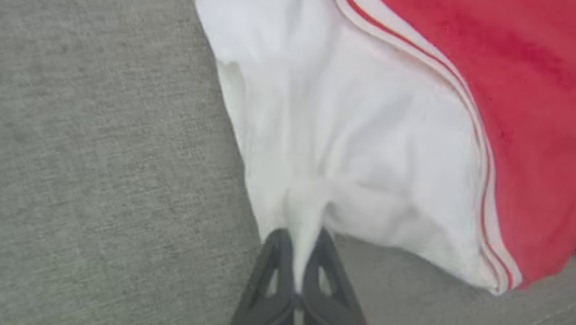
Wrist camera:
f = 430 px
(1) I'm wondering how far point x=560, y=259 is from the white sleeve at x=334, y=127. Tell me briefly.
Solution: The actual distance between the white sleeve at x=334, y=127 and point x=560, y=259 is close to 10.7 cm.
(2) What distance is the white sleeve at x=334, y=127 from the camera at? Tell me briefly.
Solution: The white sleeve at x=334, y=127 lies at roughly 14.7 cm from the camera.
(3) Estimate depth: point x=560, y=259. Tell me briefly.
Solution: Point x=560, y=259 is at a depth of 16.2 cm.
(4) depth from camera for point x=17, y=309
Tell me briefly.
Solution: The camera is separated from point x=17, y=309 by 12.7 cm.
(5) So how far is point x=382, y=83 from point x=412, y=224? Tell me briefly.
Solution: distance from point x=382, y=83 to point x=412, y=224 is roughly 5.3 cm
